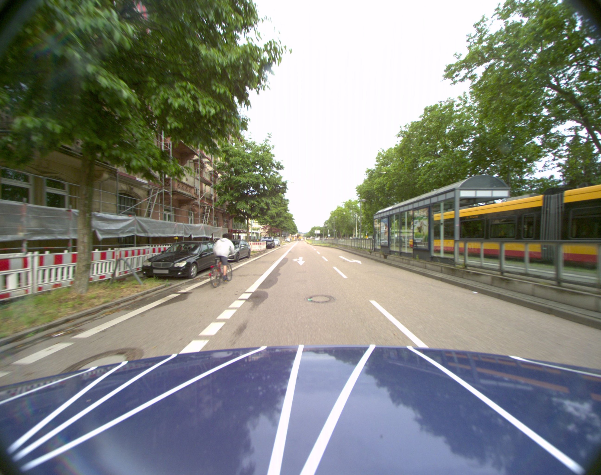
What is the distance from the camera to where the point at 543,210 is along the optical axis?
31.7ft

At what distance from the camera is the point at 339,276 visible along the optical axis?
8.63 m

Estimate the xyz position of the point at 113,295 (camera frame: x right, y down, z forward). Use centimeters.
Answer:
(-516, 152, 580)

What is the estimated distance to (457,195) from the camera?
23.4 ft

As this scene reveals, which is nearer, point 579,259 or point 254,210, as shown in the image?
point 579,259

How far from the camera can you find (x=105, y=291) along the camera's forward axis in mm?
5897

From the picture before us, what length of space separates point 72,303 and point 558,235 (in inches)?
664

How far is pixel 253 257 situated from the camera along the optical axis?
59.9 feet

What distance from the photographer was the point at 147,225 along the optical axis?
33.0 ft

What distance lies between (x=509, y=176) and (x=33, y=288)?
3510 cm

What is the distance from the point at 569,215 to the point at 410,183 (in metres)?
19.7

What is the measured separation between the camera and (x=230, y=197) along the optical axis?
19.0 m

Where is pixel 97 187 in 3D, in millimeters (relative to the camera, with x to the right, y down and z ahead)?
(-9132, -2358, 9433)

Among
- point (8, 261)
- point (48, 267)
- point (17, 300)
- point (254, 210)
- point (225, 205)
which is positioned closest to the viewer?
point (17, 300)

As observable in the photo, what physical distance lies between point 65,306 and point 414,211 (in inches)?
470

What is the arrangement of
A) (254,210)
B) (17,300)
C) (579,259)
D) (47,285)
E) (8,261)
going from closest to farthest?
(17,300), (47,285), (8,261), (579,259), (254,210)

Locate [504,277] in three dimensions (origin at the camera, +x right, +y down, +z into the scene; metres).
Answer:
(5.30, 0.98, 5.50)

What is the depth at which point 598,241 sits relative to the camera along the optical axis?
25.6 feet

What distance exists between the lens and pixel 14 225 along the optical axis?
5388mm

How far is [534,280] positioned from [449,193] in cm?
384

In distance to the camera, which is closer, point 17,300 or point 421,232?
point 17,300

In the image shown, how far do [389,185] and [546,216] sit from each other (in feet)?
57.7

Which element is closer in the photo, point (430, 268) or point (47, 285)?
point (47, 285)
